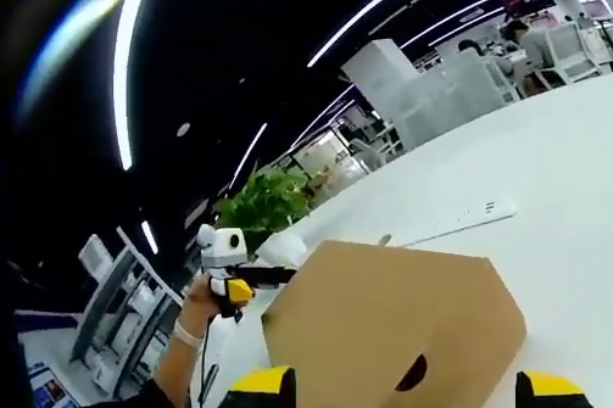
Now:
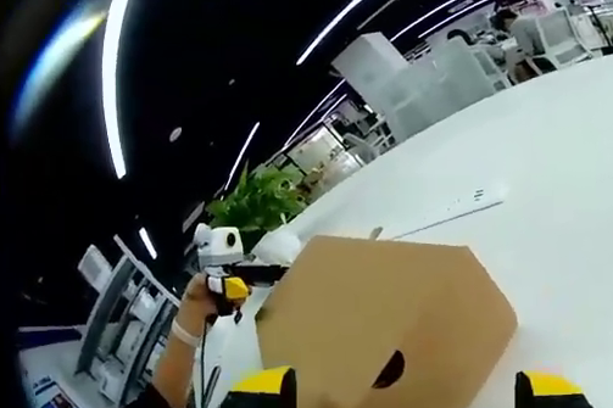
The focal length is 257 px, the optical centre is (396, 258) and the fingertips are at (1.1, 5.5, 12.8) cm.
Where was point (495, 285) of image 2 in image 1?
[510, 296]
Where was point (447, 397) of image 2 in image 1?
[459, 402]
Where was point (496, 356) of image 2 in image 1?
[505, 364]
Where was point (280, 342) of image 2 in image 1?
[290, 347]
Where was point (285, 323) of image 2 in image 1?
[295, 328]
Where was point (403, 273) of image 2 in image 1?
[424, 280]
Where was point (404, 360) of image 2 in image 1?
[426, 364]
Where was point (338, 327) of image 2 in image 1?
[354, 332]
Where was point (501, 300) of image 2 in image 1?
[514, 310]
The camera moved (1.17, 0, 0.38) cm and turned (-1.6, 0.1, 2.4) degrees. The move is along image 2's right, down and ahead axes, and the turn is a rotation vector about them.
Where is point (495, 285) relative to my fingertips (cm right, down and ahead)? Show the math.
Match in image 1: (510, 296)
Lens distortion: too large to triangulate
Estimated depth: about 14.6 cm
Right of the camera: about 6.0 cm
Down from the camera: about 1.6 cm
From the fingertips = (right, down, depth) - fingertips = (6.0, 1.6, 14.6) - (1.1, 5.5, 12.8) = (4.9, -3.9, 1.8) cm
Is that point where the fingertips would close? no
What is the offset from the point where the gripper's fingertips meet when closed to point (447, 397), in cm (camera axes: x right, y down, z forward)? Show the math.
Match in image 1: (459, 402)
Lens distortion: too large to triangulate
Estimated depth: about 13.7 cm
Right of the camera: about 3.1 cm
Down from the camera: about 8.4 cm
From the fingertips = (right, down, depth) - fingertips = (3.1, 8.4, 13.7) - (1.1, 5.5, 12.8) = (2.0, 2.9, 0.9) cm
Is that point where the fingertips would close? no
